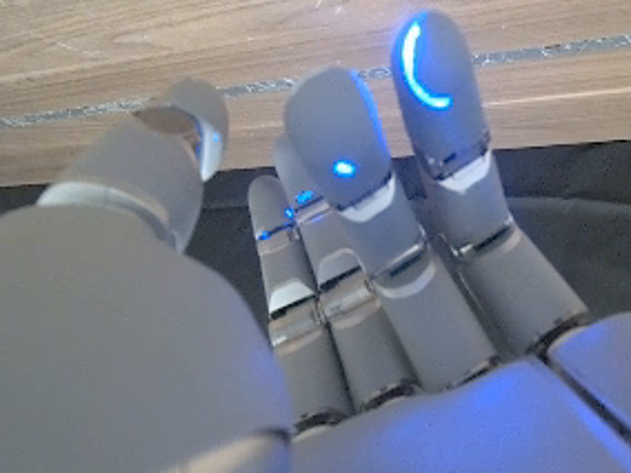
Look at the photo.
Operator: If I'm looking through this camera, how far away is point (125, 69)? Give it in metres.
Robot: 0.412 metres
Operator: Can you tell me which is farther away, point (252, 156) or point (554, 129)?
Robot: point (252, 156)
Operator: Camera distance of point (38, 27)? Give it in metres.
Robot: 0.353 metres
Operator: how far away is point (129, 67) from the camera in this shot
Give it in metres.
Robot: 0.407 metres
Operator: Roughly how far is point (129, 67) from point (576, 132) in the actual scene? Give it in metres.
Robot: 0.435 metres
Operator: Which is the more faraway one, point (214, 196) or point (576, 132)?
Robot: point (214, 196)
